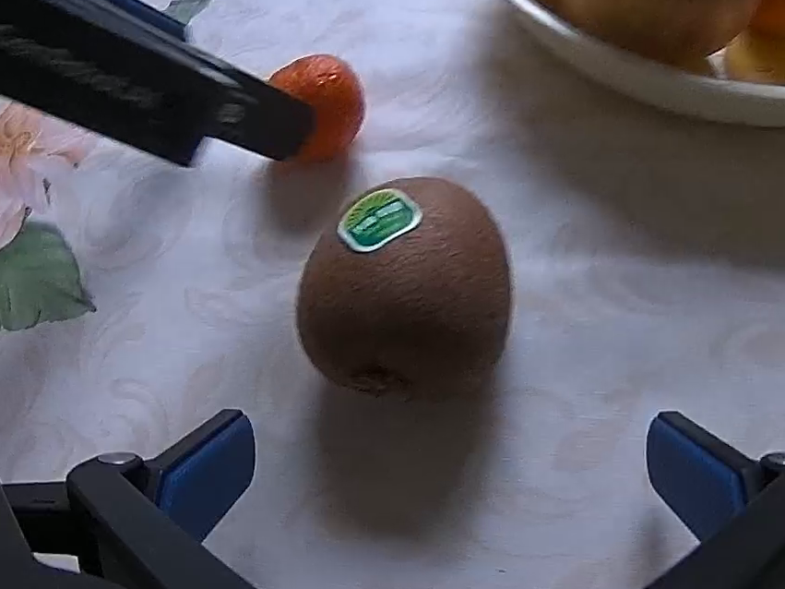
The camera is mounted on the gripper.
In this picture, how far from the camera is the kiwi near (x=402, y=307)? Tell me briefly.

Its depth is about 15.0 centimetres.

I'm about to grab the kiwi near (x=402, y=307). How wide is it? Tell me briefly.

5.0 centimetres, roughly.

